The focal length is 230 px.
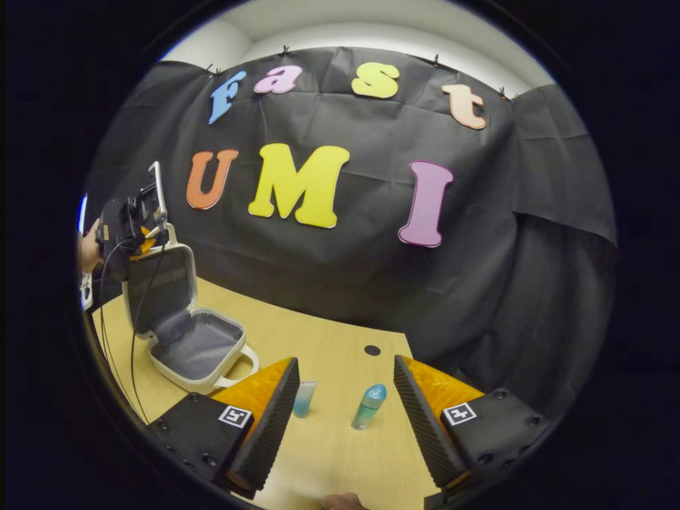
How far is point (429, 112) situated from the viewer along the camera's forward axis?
0.673 m

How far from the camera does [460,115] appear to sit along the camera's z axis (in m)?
0.666

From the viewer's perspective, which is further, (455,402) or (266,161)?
(266,161)

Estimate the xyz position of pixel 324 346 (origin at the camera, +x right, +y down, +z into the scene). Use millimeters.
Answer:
(-50, 329, 654)

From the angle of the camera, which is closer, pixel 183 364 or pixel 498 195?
pixel 183 364

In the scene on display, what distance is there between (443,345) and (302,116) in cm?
125.3

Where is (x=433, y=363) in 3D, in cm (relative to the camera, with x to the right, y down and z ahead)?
(44.3, 58.2, 88.0)

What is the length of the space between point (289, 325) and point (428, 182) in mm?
751

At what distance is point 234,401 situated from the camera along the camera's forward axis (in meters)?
0.077

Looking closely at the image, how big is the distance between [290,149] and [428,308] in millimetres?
881

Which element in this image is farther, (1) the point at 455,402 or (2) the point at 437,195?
(2) the point at 437,195

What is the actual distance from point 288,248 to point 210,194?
0.482 meters

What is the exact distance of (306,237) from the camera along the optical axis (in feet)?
2.592

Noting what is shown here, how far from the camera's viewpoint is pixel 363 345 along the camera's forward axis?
70.9cm

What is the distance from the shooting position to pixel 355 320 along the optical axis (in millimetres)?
847

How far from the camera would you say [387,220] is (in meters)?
0.743

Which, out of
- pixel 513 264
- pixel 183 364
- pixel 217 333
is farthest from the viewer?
pixel 513 264

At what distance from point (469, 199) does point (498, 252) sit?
0.285 m

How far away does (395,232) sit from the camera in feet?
2.488

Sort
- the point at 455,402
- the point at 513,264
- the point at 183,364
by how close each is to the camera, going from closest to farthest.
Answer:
the point at 455,402
the point at 183,364
the point at 513,264

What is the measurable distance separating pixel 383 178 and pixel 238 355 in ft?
2.501

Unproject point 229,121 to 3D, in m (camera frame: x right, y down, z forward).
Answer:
(-0.528, -0.718, 0.780)

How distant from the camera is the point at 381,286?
31.86 inches
